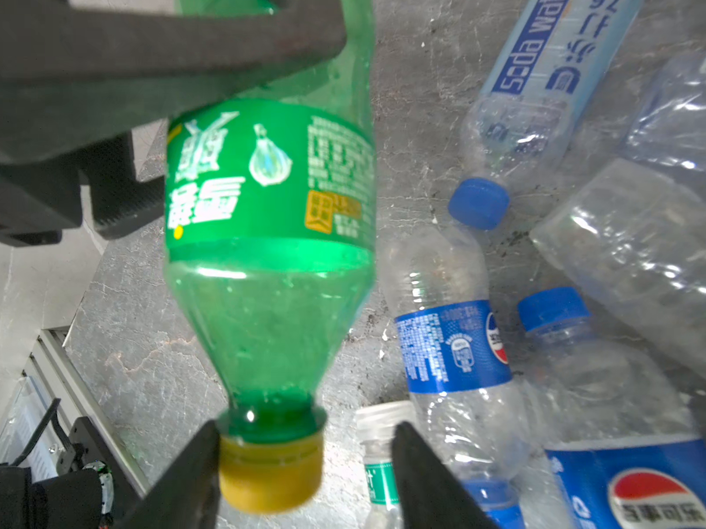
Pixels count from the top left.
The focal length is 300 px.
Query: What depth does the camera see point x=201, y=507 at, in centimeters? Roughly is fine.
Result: Around 7 cm.
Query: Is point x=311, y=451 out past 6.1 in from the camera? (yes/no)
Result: No
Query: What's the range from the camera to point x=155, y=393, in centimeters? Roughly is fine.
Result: Looks like 31 cm.
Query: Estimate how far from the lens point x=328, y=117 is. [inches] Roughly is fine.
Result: Estimated at 3 in.
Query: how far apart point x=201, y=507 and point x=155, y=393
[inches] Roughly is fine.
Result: About 12 in.
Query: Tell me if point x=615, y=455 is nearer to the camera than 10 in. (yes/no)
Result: Yes
